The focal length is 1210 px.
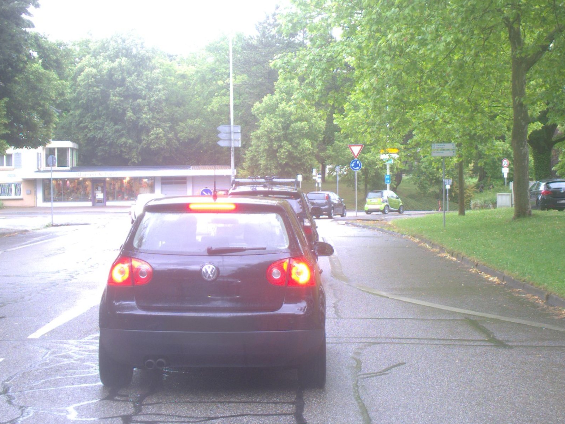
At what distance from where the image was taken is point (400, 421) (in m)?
8.25

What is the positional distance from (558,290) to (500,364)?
22.5ft

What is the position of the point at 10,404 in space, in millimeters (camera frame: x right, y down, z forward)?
(-1955, 1369, 8678)

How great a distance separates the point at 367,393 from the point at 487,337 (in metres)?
4.12

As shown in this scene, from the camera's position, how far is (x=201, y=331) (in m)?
8.52

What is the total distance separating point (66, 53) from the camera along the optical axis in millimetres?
49004

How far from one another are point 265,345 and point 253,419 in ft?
1.83

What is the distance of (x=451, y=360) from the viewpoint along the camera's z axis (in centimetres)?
1119

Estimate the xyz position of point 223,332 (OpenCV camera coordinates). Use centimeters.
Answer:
(-42, 84, 854)

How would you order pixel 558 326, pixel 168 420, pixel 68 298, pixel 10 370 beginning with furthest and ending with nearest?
pixel 68 298
pixel 558 326
pixel 10 370
pixel 168 420

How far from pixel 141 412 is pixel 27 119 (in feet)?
147

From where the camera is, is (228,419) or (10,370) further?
(10,370)

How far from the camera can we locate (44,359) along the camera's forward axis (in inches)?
430

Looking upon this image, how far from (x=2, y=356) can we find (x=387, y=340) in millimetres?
4027

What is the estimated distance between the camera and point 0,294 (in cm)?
1825

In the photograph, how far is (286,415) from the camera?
27.6ft

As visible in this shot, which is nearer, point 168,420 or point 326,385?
point 168,420

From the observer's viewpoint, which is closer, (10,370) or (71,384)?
(71,384)

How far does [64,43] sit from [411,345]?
38.9 m

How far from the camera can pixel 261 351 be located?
8482 mm

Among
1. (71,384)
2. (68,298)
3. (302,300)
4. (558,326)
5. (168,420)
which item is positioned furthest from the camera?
(68,298)

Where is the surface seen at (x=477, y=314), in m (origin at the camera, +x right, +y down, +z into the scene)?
(2.51, 1.31, 15.61)

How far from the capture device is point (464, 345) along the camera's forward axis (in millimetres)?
12323
